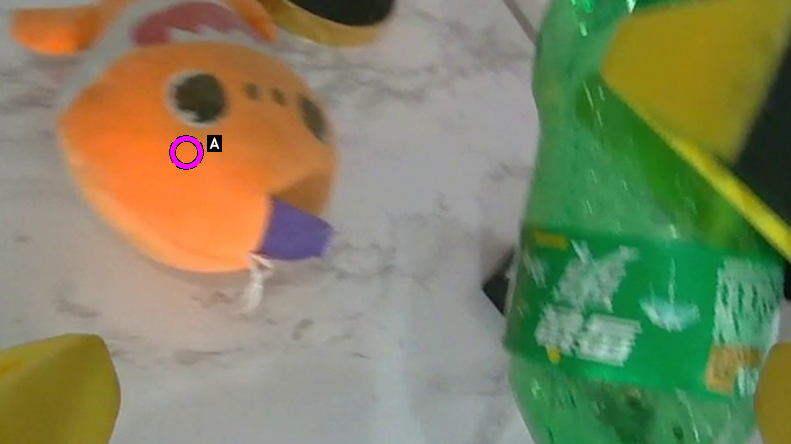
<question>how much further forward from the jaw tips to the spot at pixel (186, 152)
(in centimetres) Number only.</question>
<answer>13.3</answer>
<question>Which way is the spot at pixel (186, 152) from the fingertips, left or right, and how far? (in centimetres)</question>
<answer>9.0 left</answer>
